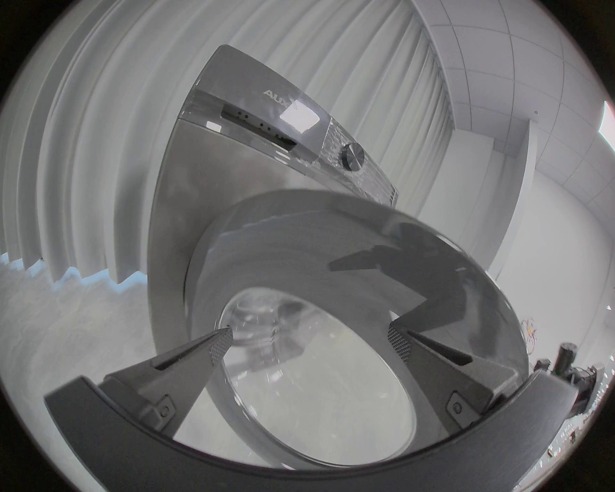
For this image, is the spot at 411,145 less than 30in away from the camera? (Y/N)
N.
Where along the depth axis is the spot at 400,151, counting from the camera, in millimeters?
1247
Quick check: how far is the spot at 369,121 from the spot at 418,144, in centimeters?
88.6
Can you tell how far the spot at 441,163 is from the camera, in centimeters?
190.9
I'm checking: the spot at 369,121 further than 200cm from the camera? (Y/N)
N.
